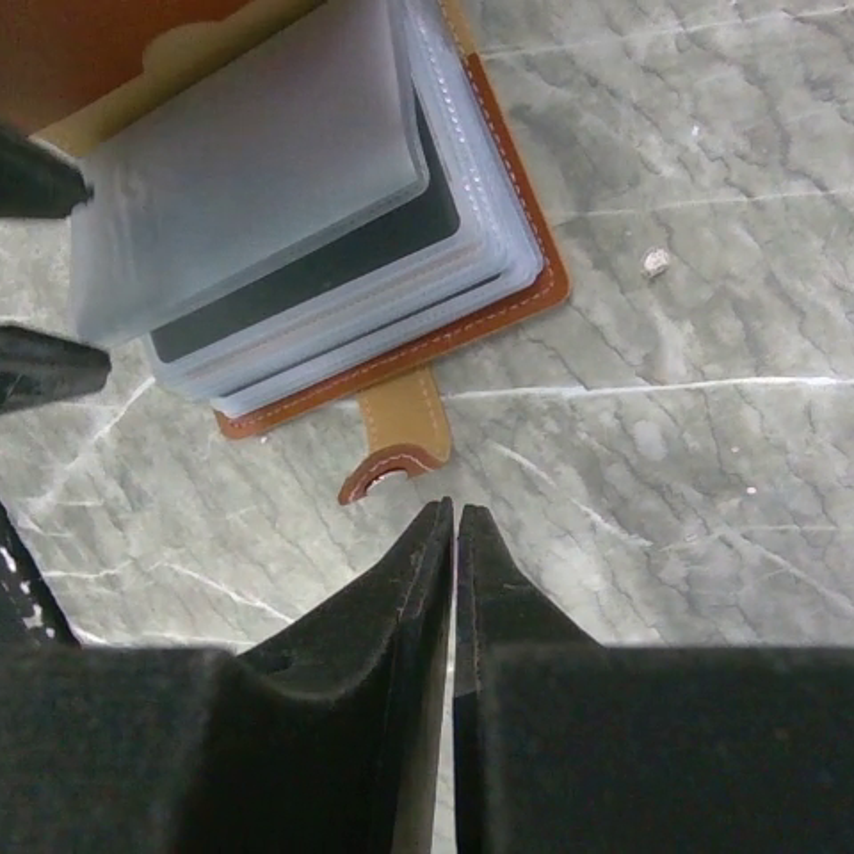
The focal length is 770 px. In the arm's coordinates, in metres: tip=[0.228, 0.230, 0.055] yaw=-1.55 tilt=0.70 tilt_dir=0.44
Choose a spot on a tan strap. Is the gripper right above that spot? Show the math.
Tan strap: pixel (410, 440)
Going straight down, the gripper lands at: (522, 456)
Gap right in the picture ~ -0.028 m
Gap up in the picture ~ 0.004 m
Picture right, in the arm's axes = (cos(yaw), sin(yaw)) = (cos(-1.55), sin(-1.55)) = (0.021, -1.000)
Picture up, in the arm's axes = (-sin(yaw), cos(yaw)) = (1.000, 0.021)
Move = gap right * picture right + gap up * picture up = -0.028 * (0.021, -1.000) + 0.004 * (1.000, 0.021) = (0.003, 0.028) m
Goal = tip + move = (0.228, 0.230) + (0.003, 0.028) = (0.231, 0.258) m
Distance to move = sqrt(0.003**2 + 0.028**2) = 0.028 m
Lined up (within 0.02 m)? 0.028 >= 0.02, so no
